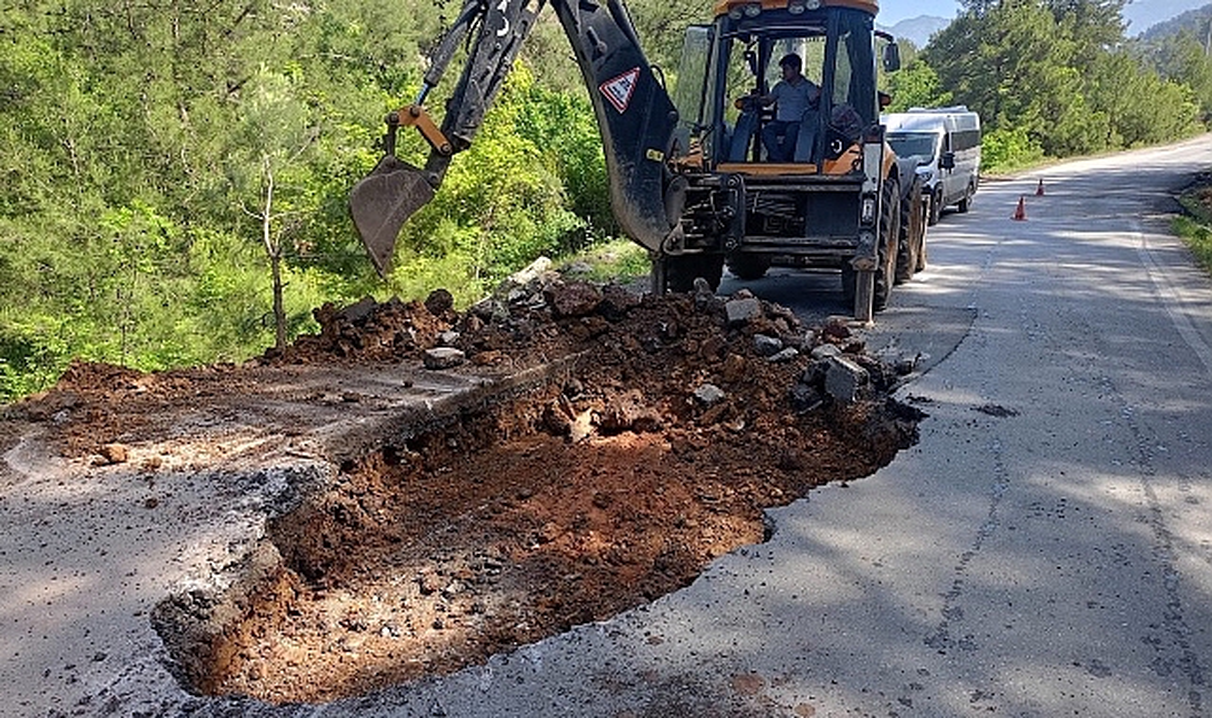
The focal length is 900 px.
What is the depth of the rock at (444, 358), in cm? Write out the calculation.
Edge pixels: (422, 359), (466, 357)
Physical size ≈ 33.3 cm
Apparent size = √((466 − 422)² + (359 − 357)²) = 44 px
Distance from the camera = focal length × physical size / apparent size = 900 × 33.3 / 44 = 681.1 cm
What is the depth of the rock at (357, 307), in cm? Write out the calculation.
Edge pixels: (342, 318), (377, 302)
Physical size ≈ 33.1 cm
Apparent size = √((377 − 342)² + (318 − 302)²) = 38 px
Distance from the camera = focal length × physical size / apparent size = 900 × 33.1 / 38 = 783.9 cm
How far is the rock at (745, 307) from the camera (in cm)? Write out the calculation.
Edge pixels: (724, 307), (762, 307)
Physical size ≈ 31.4 cm
Apparent size = 762 − 724 = 38 px
Distance from the camera = focal length × physical size / apparent size = 900 × 31.4 / 38 = 743.7 cm
